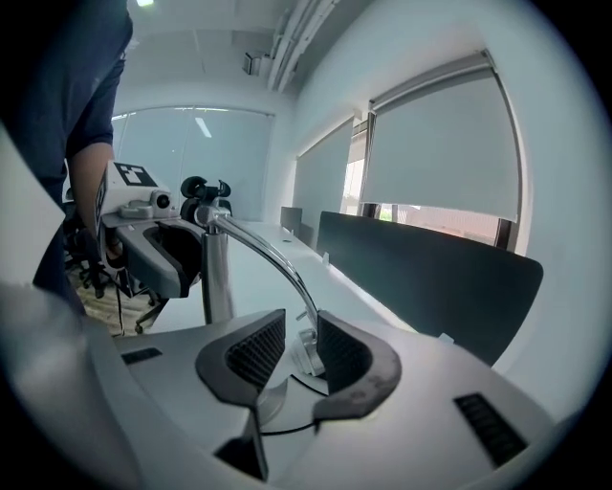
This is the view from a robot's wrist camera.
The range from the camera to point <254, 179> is 1899 mm.
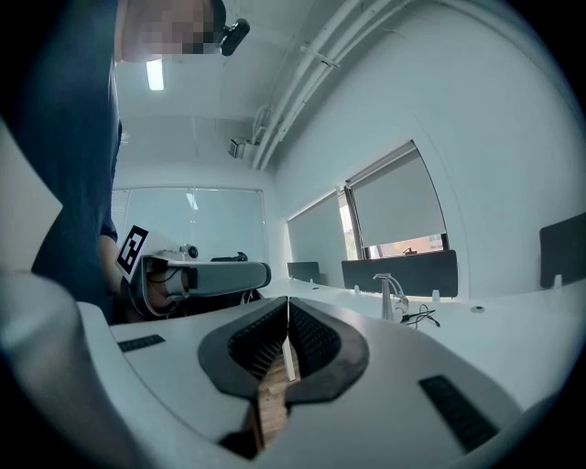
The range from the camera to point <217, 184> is 2203 mm.
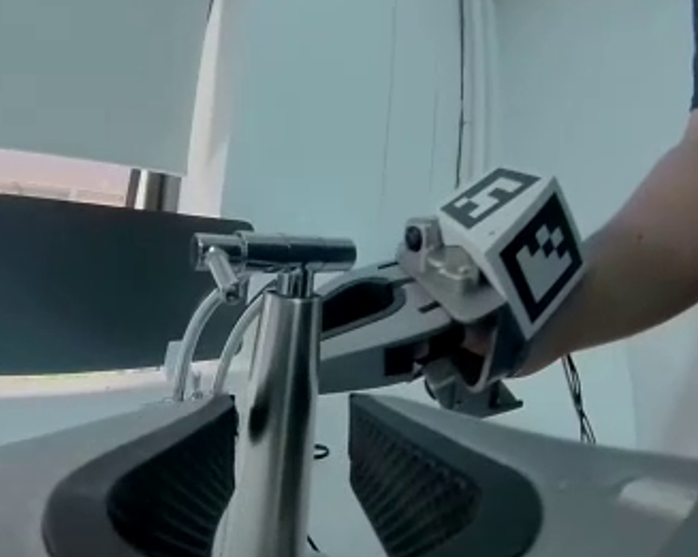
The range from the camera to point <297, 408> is 107 mm.
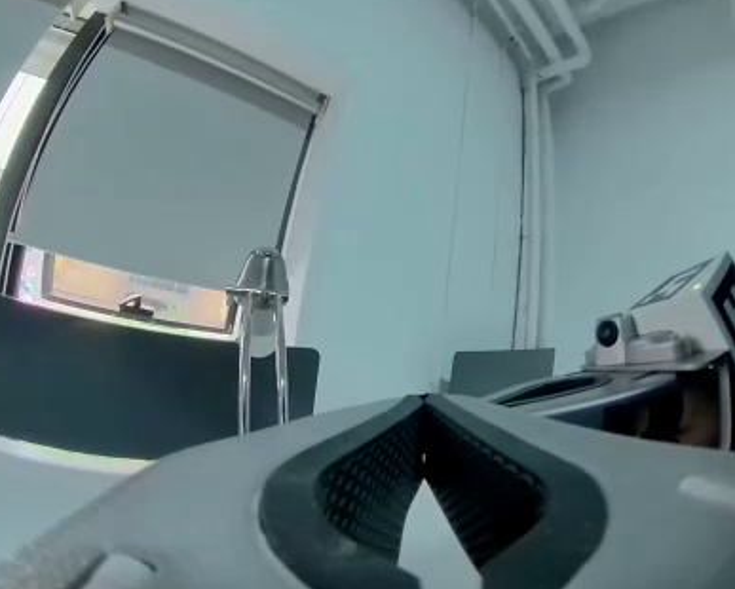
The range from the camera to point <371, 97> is 811 mm.
